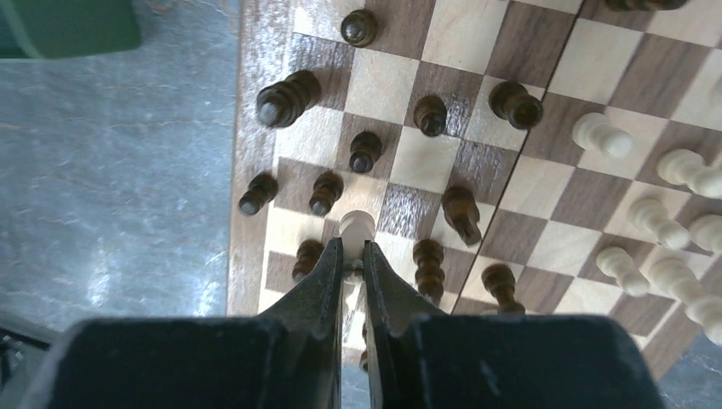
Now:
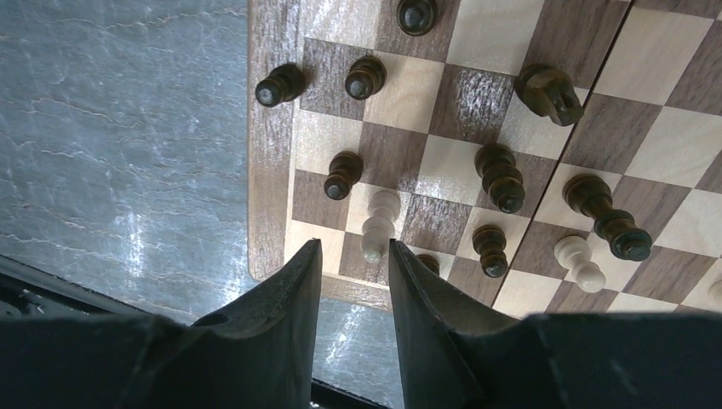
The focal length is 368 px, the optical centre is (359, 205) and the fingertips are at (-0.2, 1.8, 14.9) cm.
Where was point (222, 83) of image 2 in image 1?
[208, 174]
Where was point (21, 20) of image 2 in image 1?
[34, 115]
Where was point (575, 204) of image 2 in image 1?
[488, 288]
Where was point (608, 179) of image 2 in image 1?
[514, 269]
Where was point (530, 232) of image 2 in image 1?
[458, 304]
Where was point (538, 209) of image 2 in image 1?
[463, 288]
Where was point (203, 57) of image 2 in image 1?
[194, 153]
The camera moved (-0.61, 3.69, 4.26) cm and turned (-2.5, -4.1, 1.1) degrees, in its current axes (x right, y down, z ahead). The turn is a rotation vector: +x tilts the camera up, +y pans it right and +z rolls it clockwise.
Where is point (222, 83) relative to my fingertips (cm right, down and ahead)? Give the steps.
In image 1: (208, 174)
Lens distortion: small
Corrected for the turn = (208, 174) rotated by (2.5, 4.1, -1.1) degrees = (237, 161)
Disparity in y = 161 - 83 = 78 px
Pixels from centre = 161 - 205 = -44 px
Depth = (focal length * move down - pixels from centre * move ahead) / disparity = (368 * 3.69 - (-44) * 4.26) / 78 = (1357.92 - (-187.44)) / 78 = 1545.36 / 78 = 19.8 cm
Right of the camera = (x - centre x) * depth / focal length = (222 - 359) * 19.8 / 368 = -7.4 cm
Down from the camera = (y - centre y) * depth / focal length = (83 - 205) * 19.8 / 368 = -6.6 cm
Offset = (right, down, depth) - fingertips = (-7.4, -6.6, 19.8) - (-0.2, 1.8, 14.9) = (-7.2, -8.4, 4.9) cm
Would closing now pinch that exact spot? no
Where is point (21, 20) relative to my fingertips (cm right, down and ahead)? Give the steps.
In image 1: (34, 115)
Lens distortion: small
Corrected for the turn = (34, 115) rotated by (2.5, 4.1, -1.1) degrees = (73, 109)
Disparity in y = 109 - 20 = 89 px
Pixels from centre = 109 - 205 = -96 px
Depth = (focal length * move down - pixels from centre * move ahead) / disparity = (368 * 3.69 - (-96) * 4.26) / 89 = (1357.92 - (-408.96)) / 89 = 1766.88 / 89 = 19.9 cm
Right of the camera ~ -18.4 cm
Down from the camera ~ -10.1 cm
Offset = (right, down, depth) - fingertips = (-18.4, -10.1, 19.9) - (-0.2, 1.8, 14.9) = (-18.2, -11.9, 5.0) cm
Would closing now pinch that exact spot? no
